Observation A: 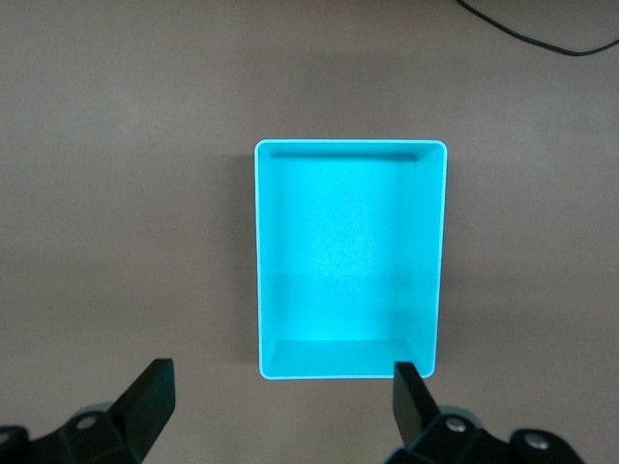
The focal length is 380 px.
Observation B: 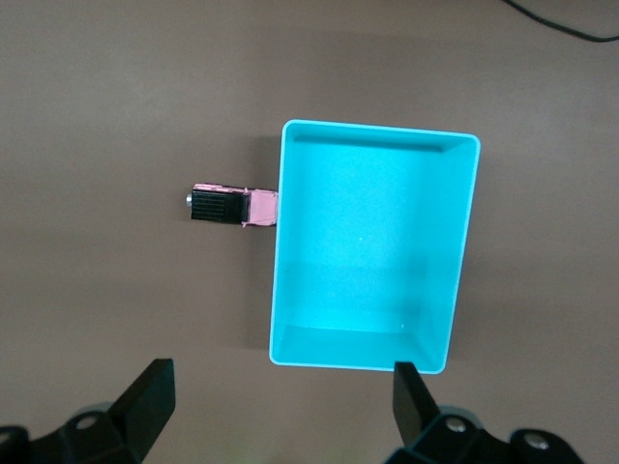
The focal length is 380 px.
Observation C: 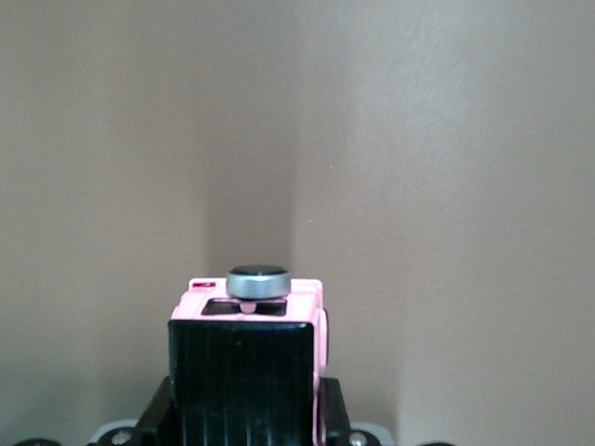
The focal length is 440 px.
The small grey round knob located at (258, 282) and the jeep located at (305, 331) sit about 1in from each other.
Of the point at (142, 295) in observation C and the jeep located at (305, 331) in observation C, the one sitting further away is the point at (142, 295) in observation C.
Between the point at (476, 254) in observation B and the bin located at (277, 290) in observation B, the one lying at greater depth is the point at (476, 254) in observation B.
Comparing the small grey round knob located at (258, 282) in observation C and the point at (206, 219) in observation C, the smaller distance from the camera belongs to the small grey round knob located at (258, 282) in observation C.
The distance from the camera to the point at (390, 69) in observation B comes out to 21in.
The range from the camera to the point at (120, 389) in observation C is 11in.
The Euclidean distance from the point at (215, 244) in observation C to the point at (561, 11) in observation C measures 9in.
